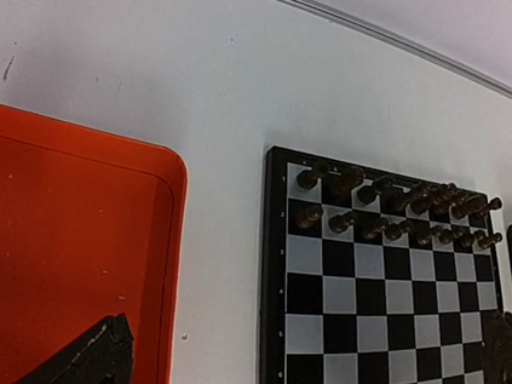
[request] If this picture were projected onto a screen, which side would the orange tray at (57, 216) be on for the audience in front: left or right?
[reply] left
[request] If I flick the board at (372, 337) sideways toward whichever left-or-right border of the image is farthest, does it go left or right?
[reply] left
